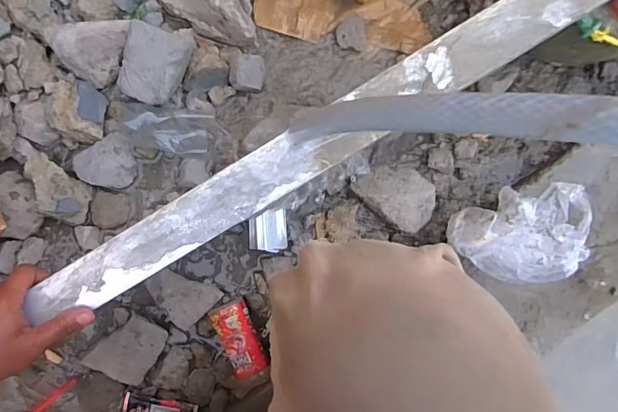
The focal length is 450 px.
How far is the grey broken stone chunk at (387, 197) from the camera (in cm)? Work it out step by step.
Endpoints: (361, 175), (423, 227)
Physical size ≈ 11.5 cm
Apparent size = √((423 - 361)² + (227 - 175)²) = 81 px
Distance = focal length × physical size / apparent size = 450 × 11.5 / 81 = 63.9 cm
